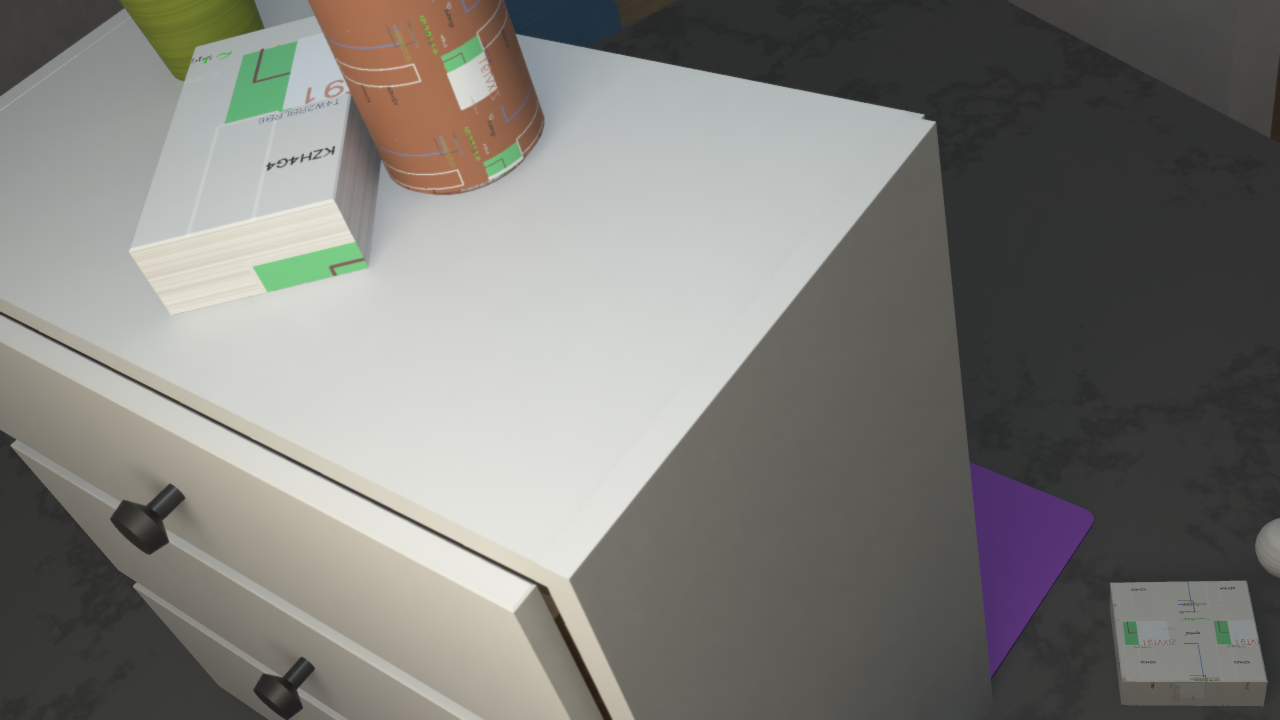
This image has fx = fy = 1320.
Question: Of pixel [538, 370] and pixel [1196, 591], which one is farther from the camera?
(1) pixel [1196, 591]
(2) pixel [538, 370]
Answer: 1

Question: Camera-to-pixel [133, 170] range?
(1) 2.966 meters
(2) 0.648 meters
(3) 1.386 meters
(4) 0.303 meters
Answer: 2

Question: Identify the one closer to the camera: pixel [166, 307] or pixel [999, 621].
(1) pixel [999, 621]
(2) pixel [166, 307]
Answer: 2

